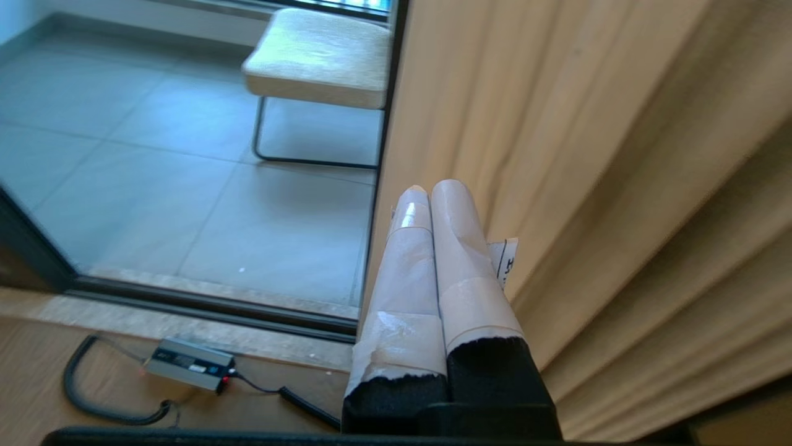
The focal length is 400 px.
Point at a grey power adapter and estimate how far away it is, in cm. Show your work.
Pixel: (189, 363)
Edges: (153, 352), (232, 377)
Apparent span = √((232 − 153)² + (377 − 352)²) = 83 px
True span ≈ 23.5 cm
Depth = focal length × true span ÷ apparent span = 400 × 23.5 ÷ 83 = 113.3 cm
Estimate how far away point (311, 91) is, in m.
1.475
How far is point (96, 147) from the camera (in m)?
1.688
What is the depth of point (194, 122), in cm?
186.9
